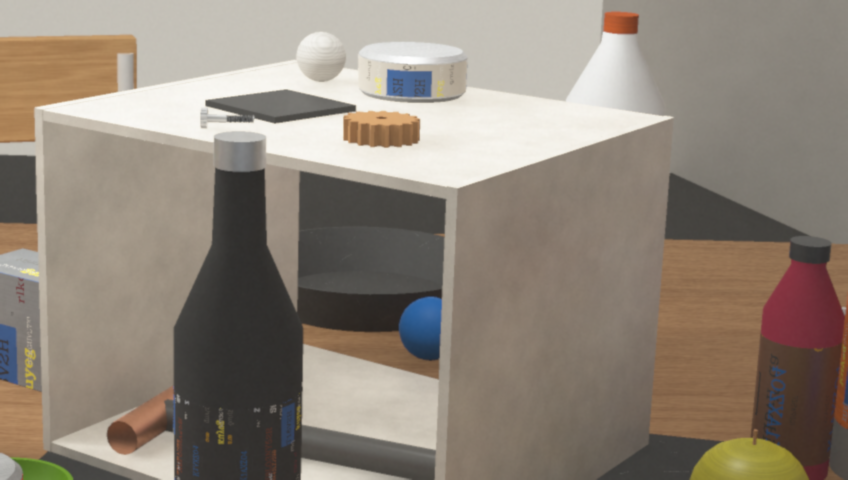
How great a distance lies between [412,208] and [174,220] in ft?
12.788

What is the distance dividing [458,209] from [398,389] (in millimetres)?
413

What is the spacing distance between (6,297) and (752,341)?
0.689m

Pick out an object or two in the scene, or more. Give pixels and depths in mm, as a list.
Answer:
- bottle [238, 339]: 936 mm
- bolt [221, 118]: 1139 mm

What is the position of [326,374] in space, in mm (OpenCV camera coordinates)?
(-83, 115, 1418)

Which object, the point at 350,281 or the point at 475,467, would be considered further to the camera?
the point at 350,281

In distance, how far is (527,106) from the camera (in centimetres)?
126.6

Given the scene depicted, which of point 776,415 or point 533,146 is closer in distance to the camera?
point 533,146

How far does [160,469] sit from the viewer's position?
121.1cm

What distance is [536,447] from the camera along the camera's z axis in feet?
3.770

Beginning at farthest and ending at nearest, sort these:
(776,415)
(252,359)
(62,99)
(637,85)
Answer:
(62,99) > (637,85) > (776,415) > (252,359)

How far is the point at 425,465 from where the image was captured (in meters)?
1.190

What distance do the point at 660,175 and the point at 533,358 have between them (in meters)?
0.204

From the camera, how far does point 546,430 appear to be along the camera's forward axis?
45.57 inches

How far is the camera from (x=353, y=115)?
1128 mm

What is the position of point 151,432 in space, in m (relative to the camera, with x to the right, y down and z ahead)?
(-0.205, 0.145, 1.244)

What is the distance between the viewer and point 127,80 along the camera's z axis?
2876mm

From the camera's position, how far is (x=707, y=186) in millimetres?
5626
